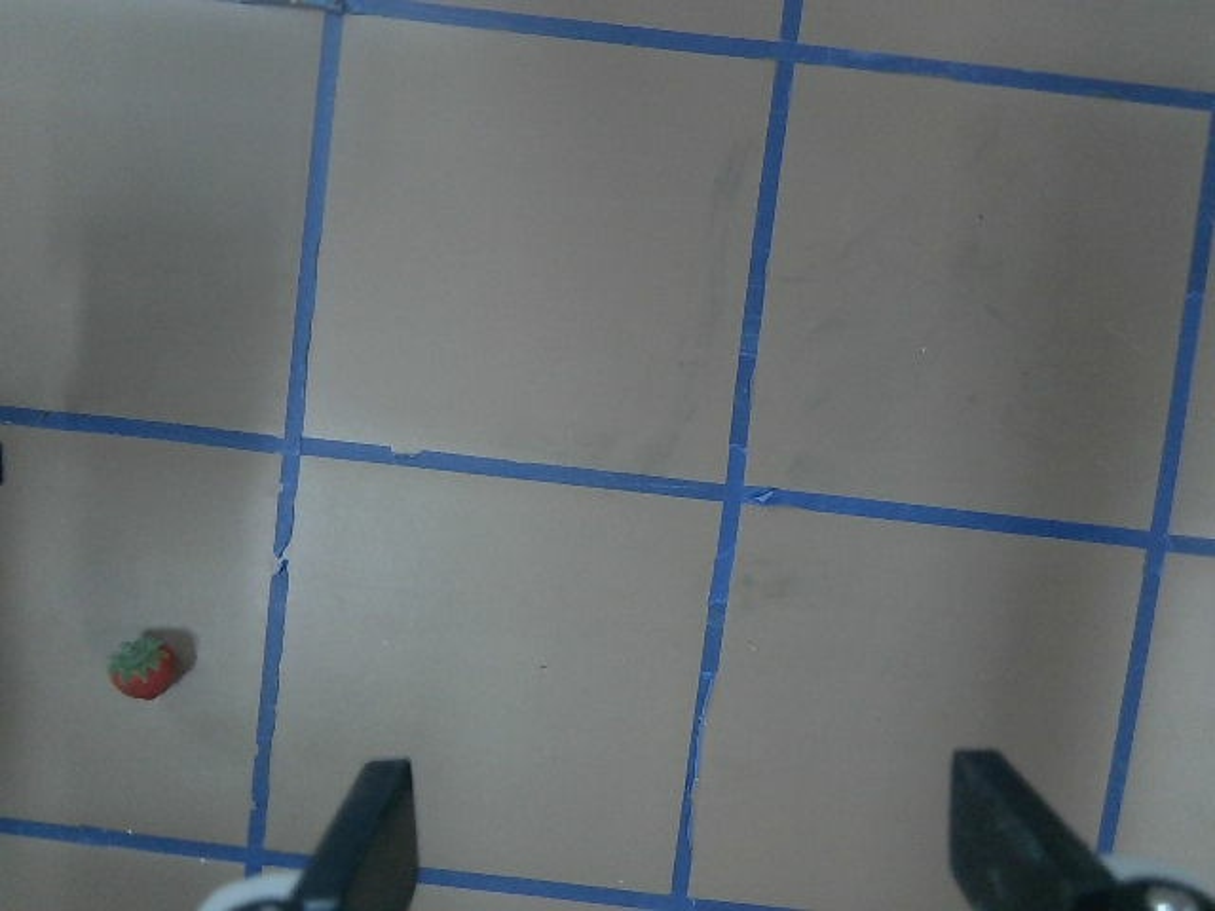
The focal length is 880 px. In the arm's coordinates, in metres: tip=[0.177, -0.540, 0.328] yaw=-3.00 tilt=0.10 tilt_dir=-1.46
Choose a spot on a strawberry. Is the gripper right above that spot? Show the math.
Strawberry: at (141, 665)
Going straight down, the gripper lands at: (638, 557)
Error right in the picture: about -0.265 m
Error up in the picture: about -0.048 m
Picture right, in the arm's axes = (cos(yaw), sin(yaw)) = (cos(-3.00), sin(-3.00)) = (-0.990, -0.141)
Picture up, in the arm's axes = (-sin(yaw), cos(yaw)) = (0.141, -0.990)
Move = error right * picture right + error up * picture up = -0.265 * (-0.990, -0.141) + (-0.048) * (0.141, -0.990) = (0.256, 0.085) m
New position = tip + move = (0.177, -0.540) + (0.256, 0.085) = (0.433, -0.455) m
Length of the move = sqrt(0.256^2 + 0.085^2) = 0.270 m
Lined up (within 0.02 m)? 0.270 >= 0.02, so no
